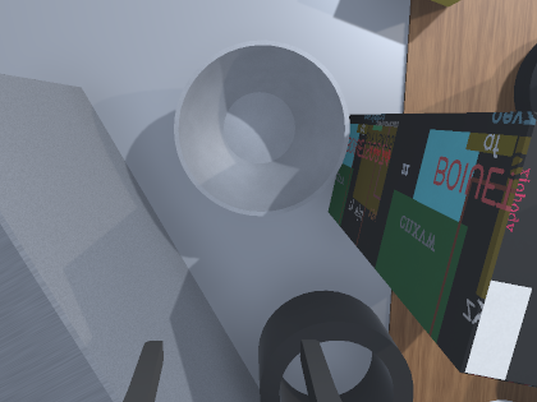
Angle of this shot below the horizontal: 78°
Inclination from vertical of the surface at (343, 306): 0°
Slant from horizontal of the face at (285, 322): 90°
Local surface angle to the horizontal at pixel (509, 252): 0°
